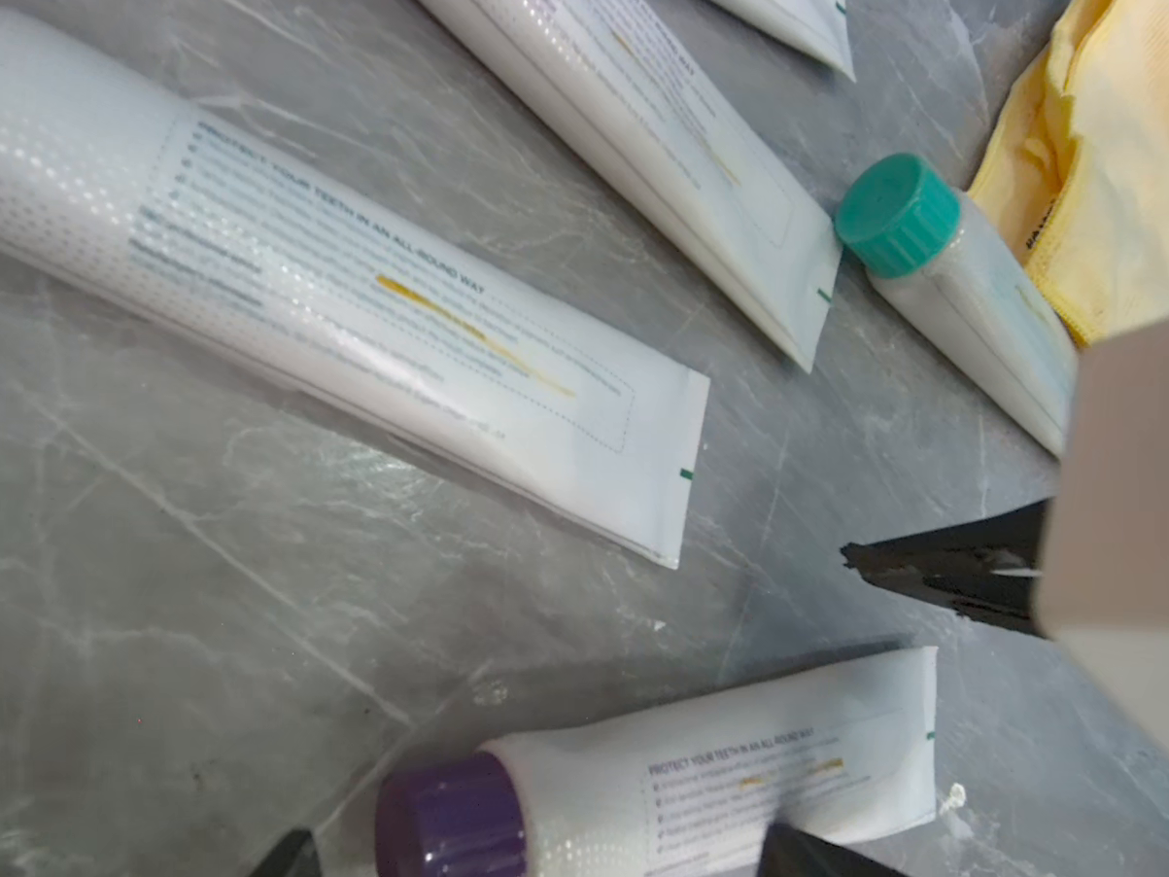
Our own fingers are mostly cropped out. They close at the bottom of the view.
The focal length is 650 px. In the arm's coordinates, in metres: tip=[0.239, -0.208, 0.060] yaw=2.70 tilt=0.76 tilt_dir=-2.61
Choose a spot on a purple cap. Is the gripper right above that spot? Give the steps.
Purple cap: pixel (456, 849)
Where the gripper would land: (479, 810)
Error right in the image ≈ -0.004 m
Error up in the image ≈ -0.005 m
Image right, in the arm's axes = (cos(yaw), sin(yaw)) = (cos(2.70), sin(2.70)) = (-0.904, 0.427)
Image up, in the arm's axes = (-sin(yaw), cos(yaw)) = (-0.427, -0.904)
Move = error right × image right + error up × image up = -0.004 × (-0.904, 0.427) + (-0.005) × (-0.427, -0.904) = (0.006, 0.003) m
Goal = tip + move = (0.239, -0.208) + (0.006, 0.003) = (0.245, -0.205) m
Distance to move = √(0.006² + 0.003²) = 0.007 m
Lined up (within 0.02 m)? 0.007 < 0.02, so yes
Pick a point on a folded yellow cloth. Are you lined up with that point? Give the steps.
Folded yellow cloth: pixel (1124, 151)
Where the gripper would land: (479, 810)
Error right in the image ≈ 0.291 m
Error up in the image ≈ 0.206 m
Image right, in the arm's axes = (cos(yaw), sin(yaw)) = (cos(2.70), sin(2.70)) = (-0.904, 0.427)
Image up, in the arm's axes = (-sin(yaw), cos(yaw)) = (-0.427, -0.904)
Move = error right × image right + error up × image up = 0.291 × (-0.904, 0.427) + 0.206 × (-0.427, -0.904) = (-0.351, -0.062) m
Goal = tip + move = (0.239, -0.208) + (-0.351, -0.062) = (-0.112, -0.270) m
Distance to move = √((-0.351)² + (-0.062)²) = 0.356 m
Lined up (within 0.02 m)? 0.356 ≥ 0.02, so no
